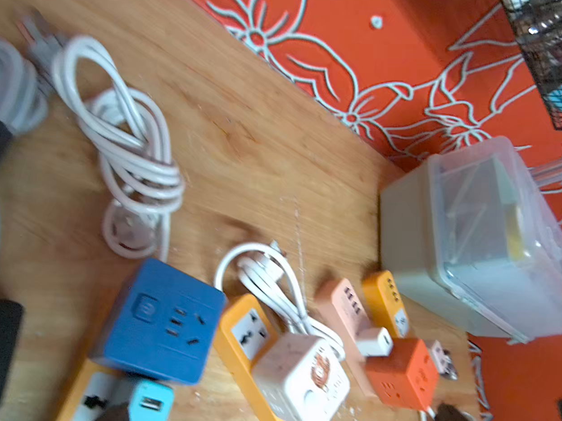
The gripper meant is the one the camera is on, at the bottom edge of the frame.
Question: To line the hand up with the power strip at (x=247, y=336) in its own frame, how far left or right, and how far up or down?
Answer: left: 2.9 cm; down: 11.6 cm

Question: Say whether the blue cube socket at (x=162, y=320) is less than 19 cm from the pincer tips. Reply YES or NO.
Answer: YES

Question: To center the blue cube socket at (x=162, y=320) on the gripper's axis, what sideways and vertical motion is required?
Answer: left: 6.9 cm; down: 3.2 cm

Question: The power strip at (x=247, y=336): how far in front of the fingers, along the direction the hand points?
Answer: roughly 16.3 cm

